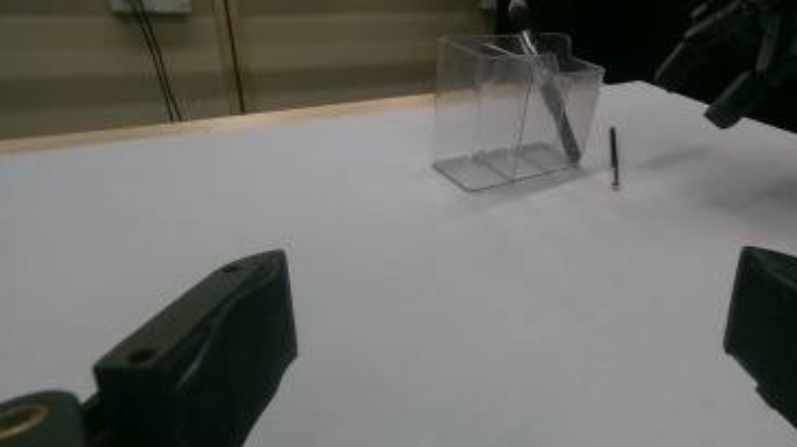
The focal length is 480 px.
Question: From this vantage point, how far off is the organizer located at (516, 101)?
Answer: About 33.6 cm

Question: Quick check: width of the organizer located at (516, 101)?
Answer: About 13.0 cm

